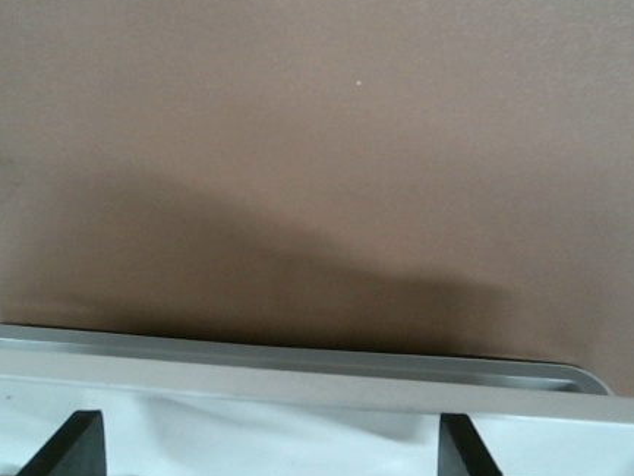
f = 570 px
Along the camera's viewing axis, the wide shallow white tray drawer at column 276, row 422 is 184 mm out.
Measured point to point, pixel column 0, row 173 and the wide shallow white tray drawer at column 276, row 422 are 150 mm apart.
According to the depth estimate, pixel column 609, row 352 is 249 mm from the camera.
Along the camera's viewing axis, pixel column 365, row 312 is 246 mm out.
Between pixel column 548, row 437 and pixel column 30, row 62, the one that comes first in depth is pixel column 548, row 437.
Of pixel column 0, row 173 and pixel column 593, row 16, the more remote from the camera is pixel column 0, row 173.
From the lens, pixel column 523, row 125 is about 209 mm away.
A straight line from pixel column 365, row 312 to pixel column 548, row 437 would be 94 mm long.
